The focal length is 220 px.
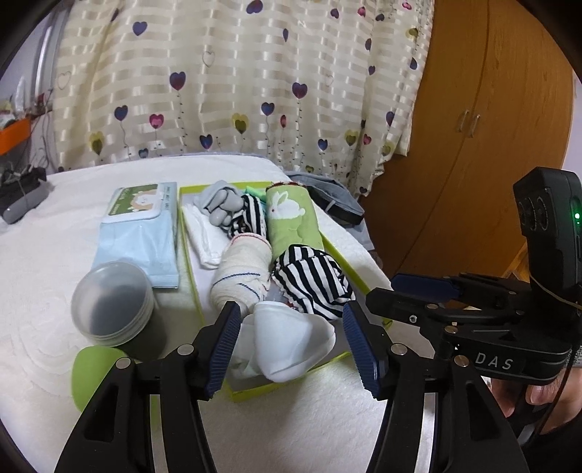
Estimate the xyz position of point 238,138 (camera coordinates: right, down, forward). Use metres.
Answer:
(-0.178, -0.368, 0.686)

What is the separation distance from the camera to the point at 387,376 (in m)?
0.065

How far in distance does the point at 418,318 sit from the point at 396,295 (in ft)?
0.075

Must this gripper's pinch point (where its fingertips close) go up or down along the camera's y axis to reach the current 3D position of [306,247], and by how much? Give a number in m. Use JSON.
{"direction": "up", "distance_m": 0.034}

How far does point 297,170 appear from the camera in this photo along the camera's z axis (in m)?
0.902

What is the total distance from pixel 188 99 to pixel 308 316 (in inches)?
27.07

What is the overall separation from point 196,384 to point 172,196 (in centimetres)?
22.2

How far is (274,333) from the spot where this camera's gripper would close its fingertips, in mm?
19

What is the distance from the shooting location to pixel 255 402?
0.138m

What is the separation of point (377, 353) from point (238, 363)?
0.097 metres

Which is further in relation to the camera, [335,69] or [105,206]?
[335,69]

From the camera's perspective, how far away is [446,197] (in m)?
0.703

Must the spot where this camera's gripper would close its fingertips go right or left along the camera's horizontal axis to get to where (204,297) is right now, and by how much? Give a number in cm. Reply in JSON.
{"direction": "left", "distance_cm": 7.8}

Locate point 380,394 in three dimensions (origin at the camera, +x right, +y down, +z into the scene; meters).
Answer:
(0.032, 0.052, 0.062)

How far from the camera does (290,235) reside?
24.0cm

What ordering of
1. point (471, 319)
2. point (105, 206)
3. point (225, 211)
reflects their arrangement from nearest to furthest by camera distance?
1. point (471, 319)
2. point (225, 211)
3. point (105, 206)

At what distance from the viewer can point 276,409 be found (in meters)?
0.137

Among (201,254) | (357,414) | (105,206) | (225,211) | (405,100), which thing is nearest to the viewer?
(357,414)

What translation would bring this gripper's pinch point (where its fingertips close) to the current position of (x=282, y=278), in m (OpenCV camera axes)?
(-0.007, -0.009, 0.053)

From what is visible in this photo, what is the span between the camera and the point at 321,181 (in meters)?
0.738

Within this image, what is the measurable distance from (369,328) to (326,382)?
10.6 centimetres

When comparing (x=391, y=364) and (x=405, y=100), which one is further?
(x=405, y=100)

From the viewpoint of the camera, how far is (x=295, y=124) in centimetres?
76.5

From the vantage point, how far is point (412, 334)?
214 mm

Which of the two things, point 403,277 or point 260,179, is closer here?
point 403,277

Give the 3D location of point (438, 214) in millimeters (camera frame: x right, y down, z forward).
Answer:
(590, -129, 750)

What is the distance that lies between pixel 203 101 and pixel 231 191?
475 millimetres
